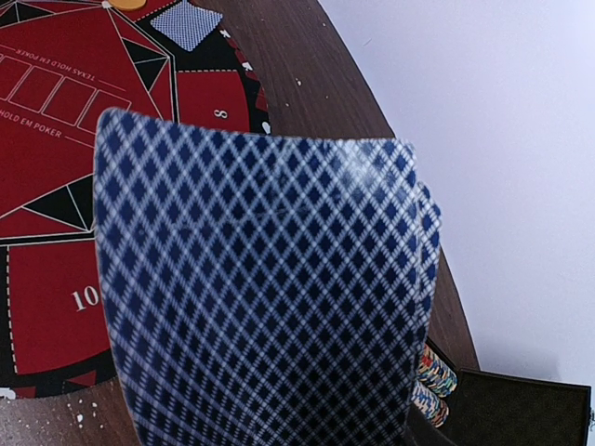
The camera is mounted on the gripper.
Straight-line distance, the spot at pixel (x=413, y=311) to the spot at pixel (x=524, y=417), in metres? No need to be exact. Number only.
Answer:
0.40
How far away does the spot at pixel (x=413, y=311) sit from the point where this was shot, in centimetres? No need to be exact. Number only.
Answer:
6
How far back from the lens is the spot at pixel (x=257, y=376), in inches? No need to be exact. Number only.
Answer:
2
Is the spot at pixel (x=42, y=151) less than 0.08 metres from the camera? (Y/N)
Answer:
N
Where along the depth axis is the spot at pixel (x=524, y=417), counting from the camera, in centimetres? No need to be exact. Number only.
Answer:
27
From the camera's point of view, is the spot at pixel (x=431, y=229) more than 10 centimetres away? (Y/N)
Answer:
N
